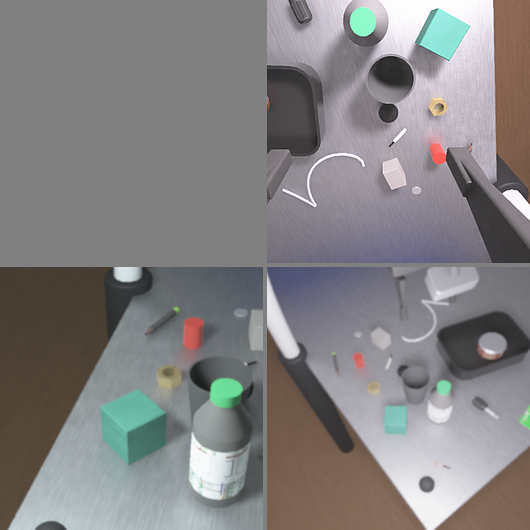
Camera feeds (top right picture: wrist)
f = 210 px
Please tell me the depth of the spot at (331,46) as seen from the camera. No need to be exact. 387 millimetres
I'd like to know the distance between the nut @ (439,111) and the cylinder @ (437,153). No need to be exact. 89 millimetres
Given the block @ (442,33) and the cup @ (390,78), return the one closer to the camera. the block
how far apart the bottle @ (365,21) and the screwdriver @ (296,1)
No need to be exact. 171 millimetres
Is it the spot at (520,35) or the spot at (392,127) that's farther from the camera? the spot at (520,35)
Which is more close to camera, the bottle @ (365,21) or the cylinder @ (437,153)? the bottle
Is the nut @ (439,111) at less than 800 millimetres from the camera? Reply YES or NO. YES
